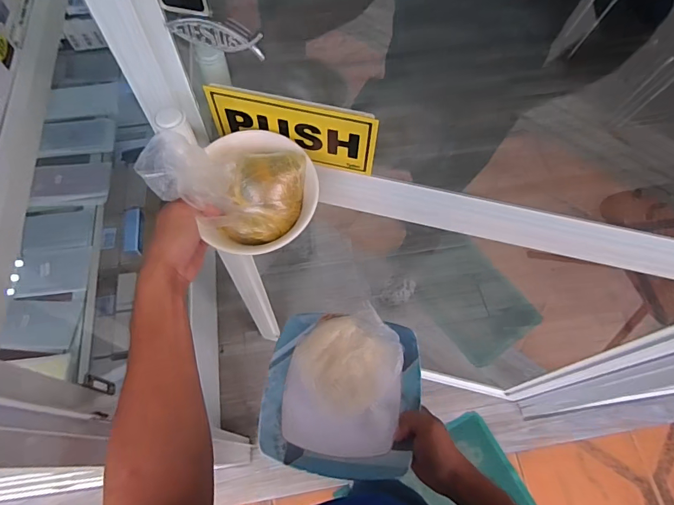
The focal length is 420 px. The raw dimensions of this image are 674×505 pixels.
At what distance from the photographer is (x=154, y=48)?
16.79 inches

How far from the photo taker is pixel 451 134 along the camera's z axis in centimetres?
206.1

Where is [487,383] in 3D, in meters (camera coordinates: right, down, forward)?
(0.506, 0.442, 1.400)

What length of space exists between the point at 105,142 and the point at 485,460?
1.394 m

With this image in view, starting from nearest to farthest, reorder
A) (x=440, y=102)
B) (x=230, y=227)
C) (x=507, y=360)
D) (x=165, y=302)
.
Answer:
1. (x=165, y=302)
2. (x=230, y=227)
3. (x=507, y=360)
4. (x=440, y=102)

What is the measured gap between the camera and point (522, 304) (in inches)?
60.86

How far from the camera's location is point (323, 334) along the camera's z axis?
1.896 feet

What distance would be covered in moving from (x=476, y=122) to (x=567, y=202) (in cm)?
58.9

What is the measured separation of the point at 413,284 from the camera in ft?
5.064

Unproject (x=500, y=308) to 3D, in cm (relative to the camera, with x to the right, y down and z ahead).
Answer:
(60.5, 20.5, 153.5)

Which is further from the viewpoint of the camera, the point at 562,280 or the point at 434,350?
the point at 562,280

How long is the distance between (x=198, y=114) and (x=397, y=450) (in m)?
0.493

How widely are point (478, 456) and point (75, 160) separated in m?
1.392

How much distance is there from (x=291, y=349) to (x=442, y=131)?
1744mm

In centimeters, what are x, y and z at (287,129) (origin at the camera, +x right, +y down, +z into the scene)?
(-5.9, -14.8, 50.1)

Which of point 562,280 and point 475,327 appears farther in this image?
point 562,280

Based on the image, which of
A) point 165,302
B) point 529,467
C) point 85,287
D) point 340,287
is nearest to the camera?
point 165,302

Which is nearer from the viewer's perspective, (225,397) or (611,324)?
(225,397)

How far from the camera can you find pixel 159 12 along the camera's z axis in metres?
0.394

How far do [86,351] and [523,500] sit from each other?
128.2cm

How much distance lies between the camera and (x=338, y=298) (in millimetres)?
1591

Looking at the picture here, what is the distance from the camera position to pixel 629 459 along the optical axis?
1304mm

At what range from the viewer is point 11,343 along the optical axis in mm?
631
